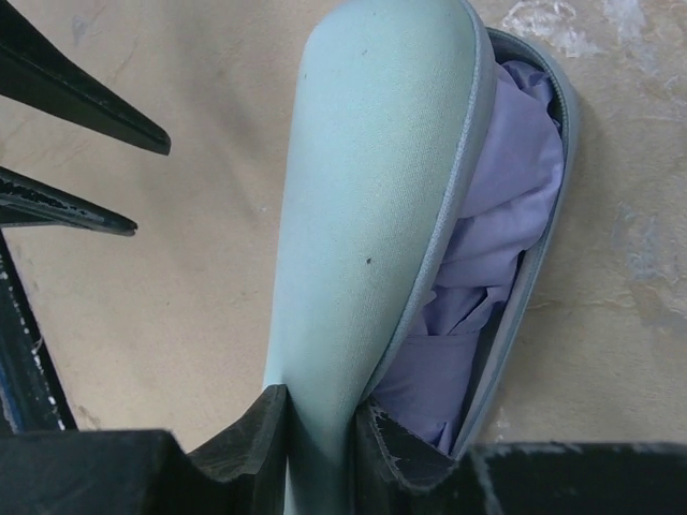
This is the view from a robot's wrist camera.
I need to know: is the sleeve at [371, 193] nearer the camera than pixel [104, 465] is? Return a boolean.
False

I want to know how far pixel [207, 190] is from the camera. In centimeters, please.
About 24.0 cm.

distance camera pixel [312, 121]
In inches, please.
About 4.8 in.

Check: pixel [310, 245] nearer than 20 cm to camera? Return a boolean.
True

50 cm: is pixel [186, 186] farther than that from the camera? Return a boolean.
False

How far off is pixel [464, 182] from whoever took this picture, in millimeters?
About 109 mm.

